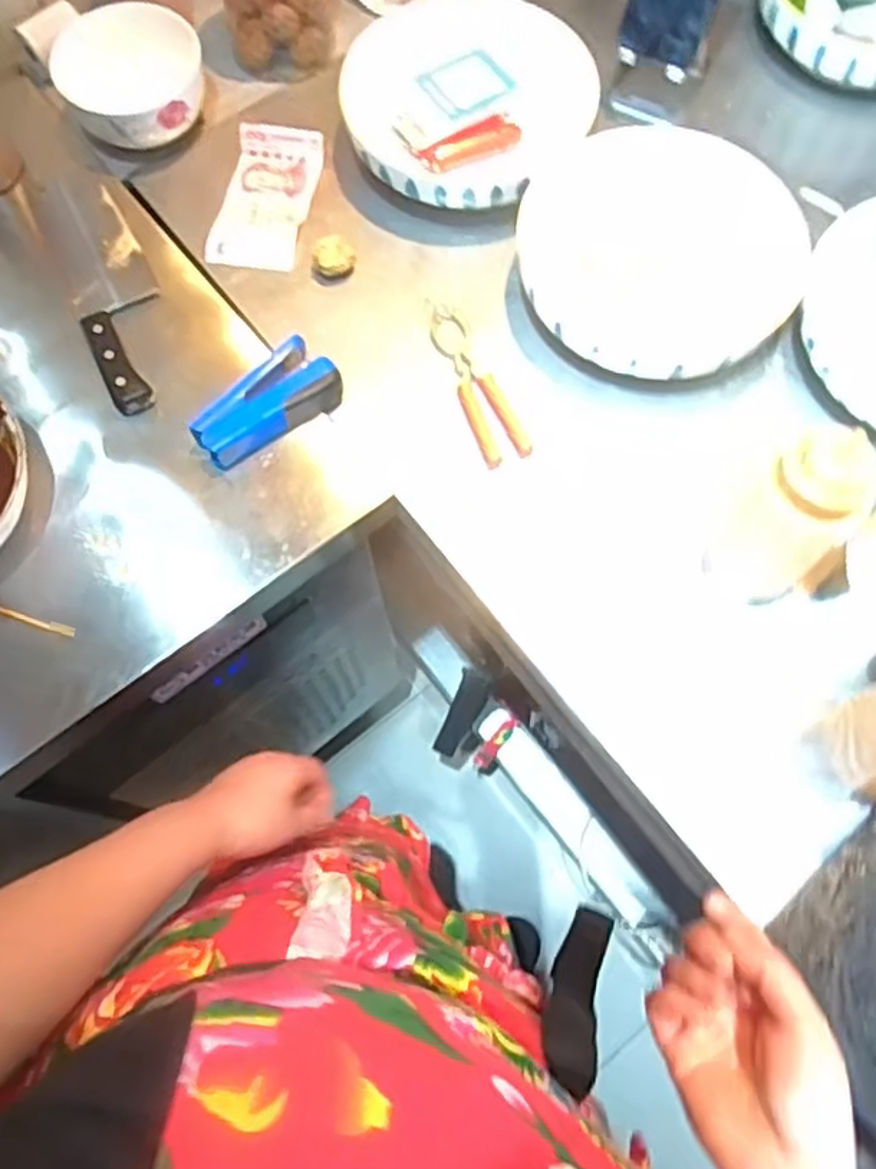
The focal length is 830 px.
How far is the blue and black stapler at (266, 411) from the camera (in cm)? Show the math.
Edges: (209, 459), (329, 359)
Real size: about 12.7 cm
Size in pixels = sqrt((329 - 209)^2 + (459 - 359)^2) = 156 px
Depth = focal length * real size / size in pixels = 830 * 12.7 / 156 = 67.6 cm
